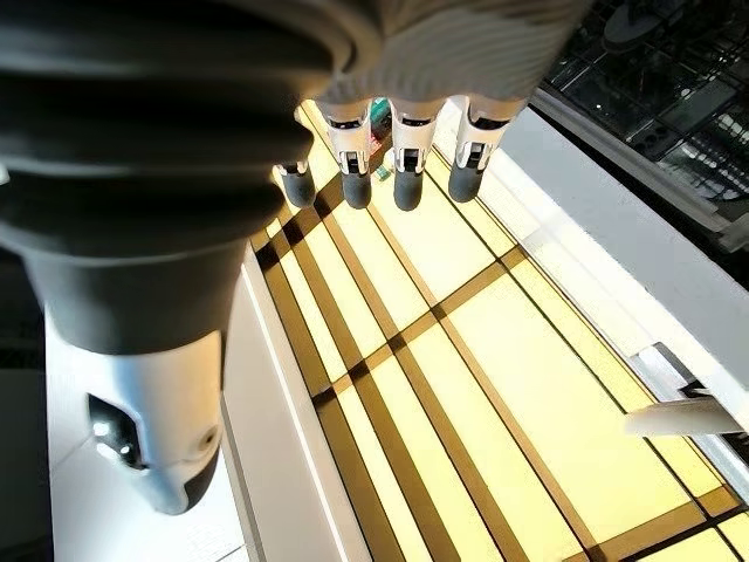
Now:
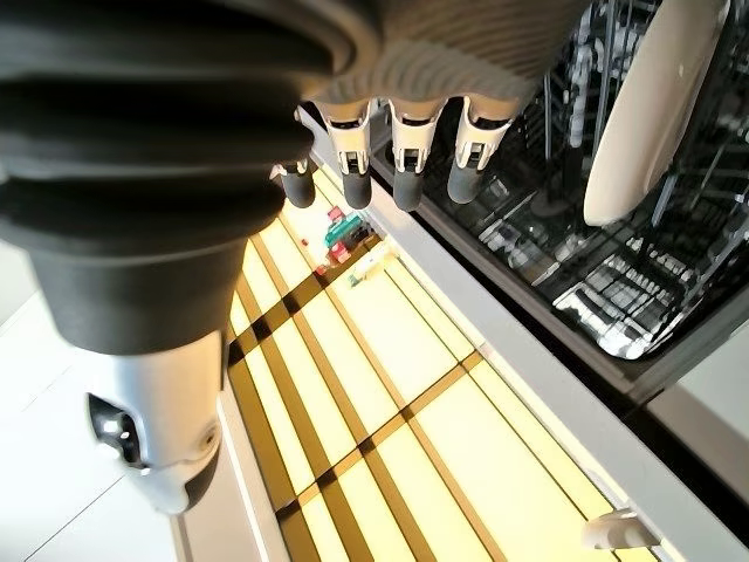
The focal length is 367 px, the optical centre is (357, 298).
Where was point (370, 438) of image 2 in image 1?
[400, 334]
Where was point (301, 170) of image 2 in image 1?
on the gripper
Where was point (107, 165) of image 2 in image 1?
on the gripper
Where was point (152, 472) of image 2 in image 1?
on the gripper
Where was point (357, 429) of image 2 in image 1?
[387, 326]
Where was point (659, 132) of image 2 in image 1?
out of view
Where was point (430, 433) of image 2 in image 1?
[462, 331]
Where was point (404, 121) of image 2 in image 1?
on the gripper
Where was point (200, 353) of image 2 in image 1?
on the gripper
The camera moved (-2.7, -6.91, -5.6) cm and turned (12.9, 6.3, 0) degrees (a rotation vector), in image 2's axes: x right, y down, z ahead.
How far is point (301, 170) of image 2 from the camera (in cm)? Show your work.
Same point in image 1: it moves with the camera, so can't triangulate
Depth ≈ 16.2 cm
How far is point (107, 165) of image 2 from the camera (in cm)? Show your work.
Same point in image 1: it moves with the camera, so can't triangulate
Depth ≈ 4.6 cm
